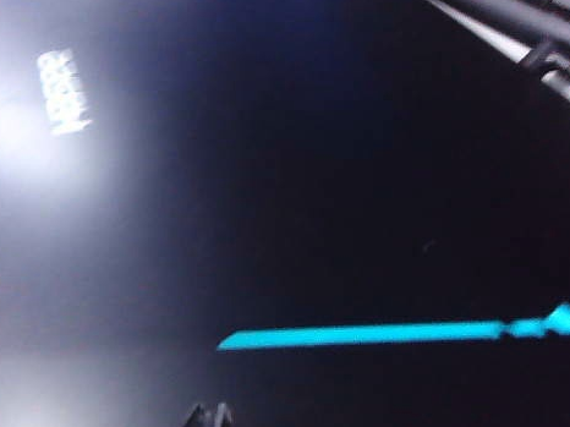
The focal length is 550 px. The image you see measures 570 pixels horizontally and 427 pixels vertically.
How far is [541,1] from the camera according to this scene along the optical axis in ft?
0.778

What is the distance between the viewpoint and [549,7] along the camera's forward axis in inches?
9.22

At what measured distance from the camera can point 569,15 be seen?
0.228 meters

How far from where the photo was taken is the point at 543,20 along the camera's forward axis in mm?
233

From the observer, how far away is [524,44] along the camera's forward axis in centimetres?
23.8
